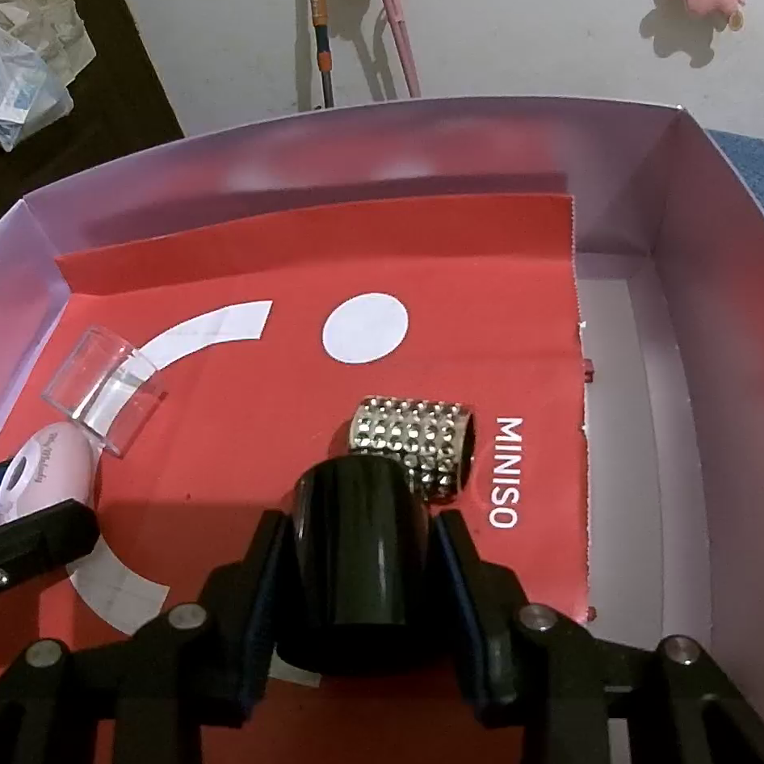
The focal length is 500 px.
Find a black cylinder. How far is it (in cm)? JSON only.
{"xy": [355, 617], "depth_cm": 8.4}
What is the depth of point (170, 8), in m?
0.95
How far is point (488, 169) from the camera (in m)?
0.16
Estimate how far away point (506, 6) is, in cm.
79.8
